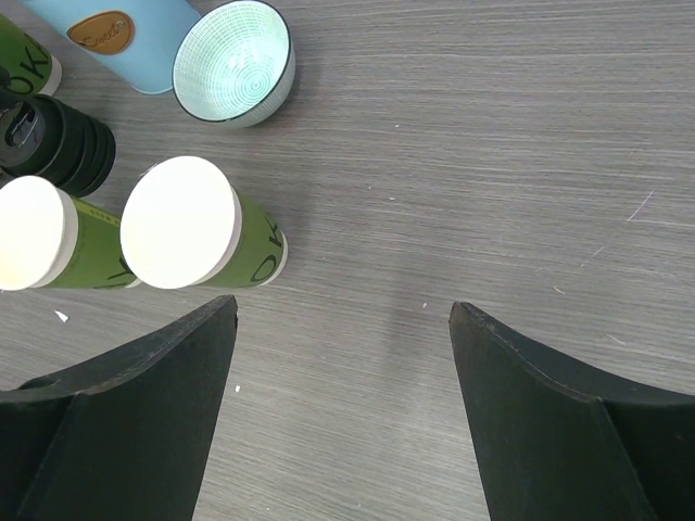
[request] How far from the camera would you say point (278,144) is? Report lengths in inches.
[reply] About 15.4 in
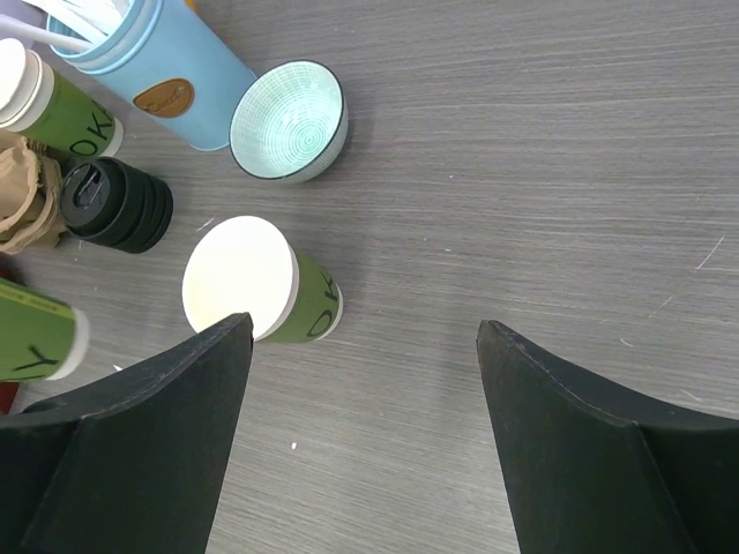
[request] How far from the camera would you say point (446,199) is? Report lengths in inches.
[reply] About 14.8 in
